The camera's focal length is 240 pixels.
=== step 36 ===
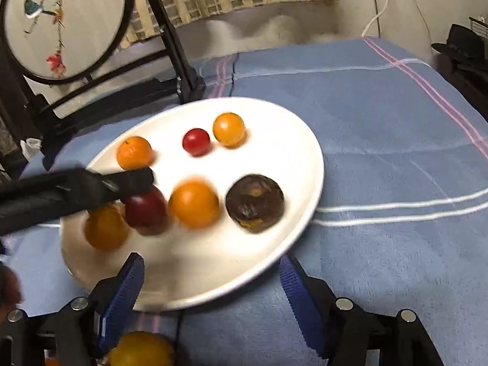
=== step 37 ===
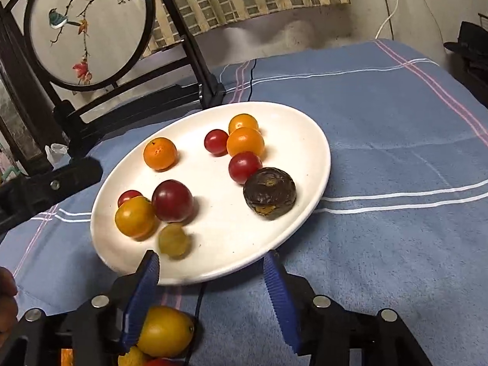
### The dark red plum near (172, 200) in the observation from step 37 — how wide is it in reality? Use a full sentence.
The true width of the dark red plum near (172, 200) in the observation from step 37 is 3.7 cm.

